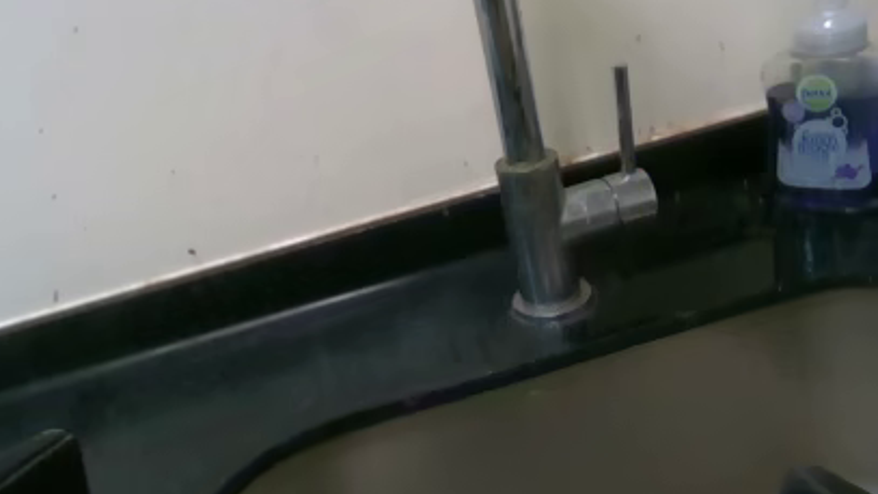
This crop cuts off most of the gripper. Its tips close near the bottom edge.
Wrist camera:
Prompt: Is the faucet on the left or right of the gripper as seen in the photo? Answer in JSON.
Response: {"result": "right"}

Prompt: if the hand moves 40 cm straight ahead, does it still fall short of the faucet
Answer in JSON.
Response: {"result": false}

